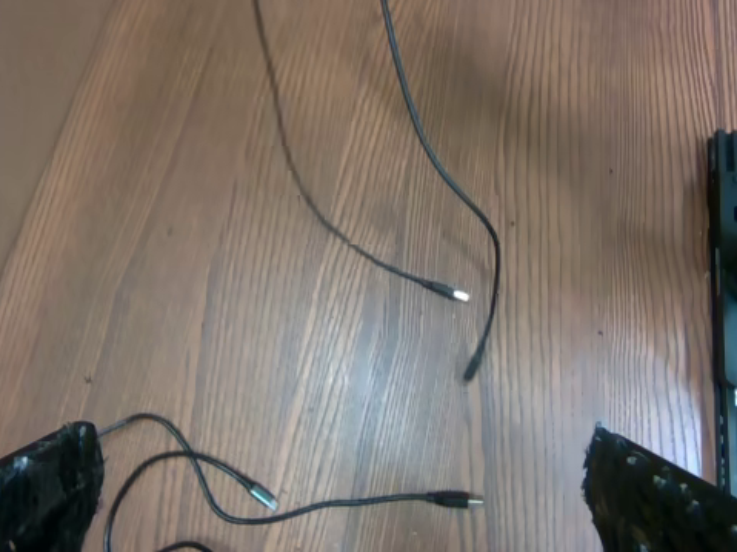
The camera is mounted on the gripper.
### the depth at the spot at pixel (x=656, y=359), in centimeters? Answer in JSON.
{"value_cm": 45.7}

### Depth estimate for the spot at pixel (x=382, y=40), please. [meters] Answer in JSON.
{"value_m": 0.611}

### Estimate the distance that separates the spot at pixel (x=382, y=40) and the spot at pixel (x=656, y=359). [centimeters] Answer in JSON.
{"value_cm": 46.3}

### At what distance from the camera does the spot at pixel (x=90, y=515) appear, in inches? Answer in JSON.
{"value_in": 3.5}

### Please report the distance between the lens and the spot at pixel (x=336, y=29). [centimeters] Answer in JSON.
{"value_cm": 62.5}

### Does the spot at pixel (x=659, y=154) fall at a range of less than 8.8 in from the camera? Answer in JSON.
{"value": false}

